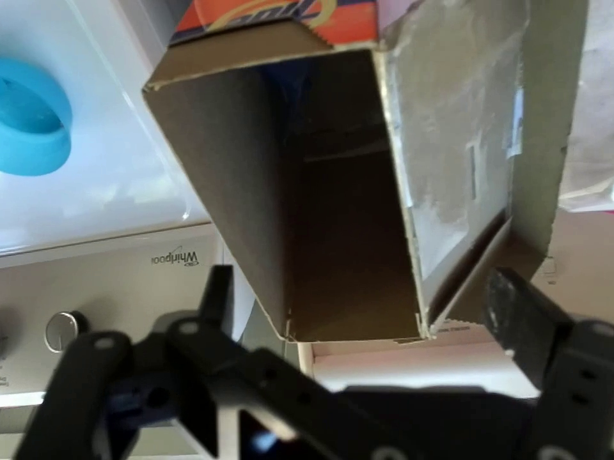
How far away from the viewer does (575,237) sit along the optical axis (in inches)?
18.53

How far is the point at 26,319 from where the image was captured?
58.7cm

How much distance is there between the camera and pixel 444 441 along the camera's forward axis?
84mm

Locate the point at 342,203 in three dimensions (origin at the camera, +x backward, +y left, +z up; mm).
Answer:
(-434, -32, 24)

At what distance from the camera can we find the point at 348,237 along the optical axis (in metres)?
0.401

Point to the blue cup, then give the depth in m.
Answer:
(2, 116), 0.462 m

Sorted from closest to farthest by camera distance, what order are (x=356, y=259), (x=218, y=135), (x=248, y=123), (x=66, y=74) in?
(x=218, y=135) < (x=248, y=123) < (x=356, y=259) < (x=66, y=74)

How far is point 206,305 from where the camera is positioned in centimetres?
12.7

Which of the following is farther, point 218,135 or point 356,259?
point 356,259

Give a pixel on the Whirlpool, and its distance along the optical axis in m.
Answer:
(132, 281), 0.568 m

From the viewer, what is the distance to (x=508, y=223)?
0.346m

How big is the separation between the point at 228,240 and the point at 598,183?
0.854 feet

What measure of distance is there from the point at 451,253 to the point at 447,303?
43 millimetres

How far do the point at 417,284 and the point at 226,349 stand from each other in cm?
20.4

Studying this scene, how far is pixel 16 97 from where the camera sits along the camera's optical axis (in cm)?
45.2

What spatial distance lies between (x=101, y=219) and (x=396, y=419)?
0.570 meters

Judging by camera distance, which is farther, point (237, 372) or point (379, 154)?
point (379, 154)

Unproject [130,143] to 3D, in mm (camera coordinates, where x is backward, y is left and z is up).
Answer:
(-494, 191, 94)

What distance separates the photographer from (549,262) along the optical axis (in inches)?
18.49
